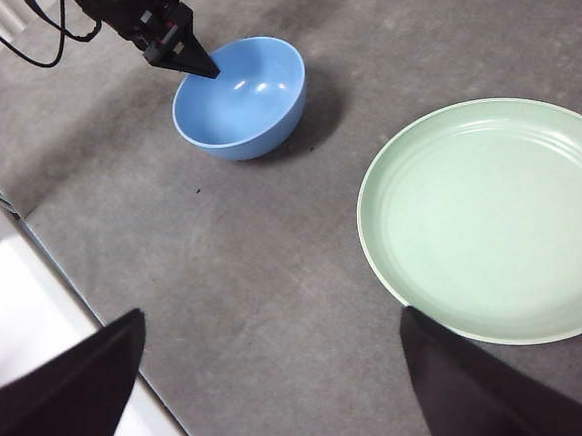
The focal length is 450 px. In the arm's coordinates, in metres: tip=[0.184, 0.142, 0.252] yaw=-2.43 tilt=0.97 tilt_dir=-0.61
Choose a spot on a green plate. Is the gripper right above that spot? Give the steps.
Green plate: pixel (470, 201)
Going straight down, the gripper lands at: (383, 427)
Offset right in the image ≈ 0.089 m
Offset up in the image ≈ 0.158 m
Image right, in the arm's axes = (cos(yaw), sin(yaw)) = (cos(-2.43), sin(-2.43)) = (-0.757, -0.653)
Image up, in the arm's axes = (-sin(yaw), cos(yaw)) = (0.653, -0.757)
Move = offset right · image right + offset up · image up = 0.089 · (-0.757, -0.653) + 0.158 · (0.653, -0.757) = (0.036, -0.178) m
Goal = tip + move = (0.184, 0.142) + (0.036, -0.178) = (0.220, -0.036) m
Length of the move = √(0.036² + (-0.178)²) = 0.182 m
Lined up (within 0.02 m)? 0.182 ≥ 0.02, so no
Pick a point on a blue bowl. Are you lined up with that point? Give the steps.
Blue bowl: pixel (237, 116)
Going straight down, the gripper lands at: (383, 427)
Offset right in the image ≈ -0.111 m
Offset up in the image ≈ 0.298 m
Image right, in the arm's axes = (cos(yaw), sin(yaw)) = (cos(-2.43), sin(-2.43)) = (-0.757, -0.653)
Image up, in the arm's axes = (-sin(yaw), cos(yaw)) = (0.653, -0.757)
Move = offset right · image right + offset up · image up = -0.111 · (-0.757, -0.653) + 0.298 · (0.653, -0.757) = (0.279, -0.153) m
Goal = tip + move = (0.184, 0.142) + (0.279, -0.153) = (0.463, -0.011) m
Length of the move = √(0.279² + (-0.153)²) = 0.318 m
Lined up (within 0.02 m)? 0.318 ≥ 0.02, so no
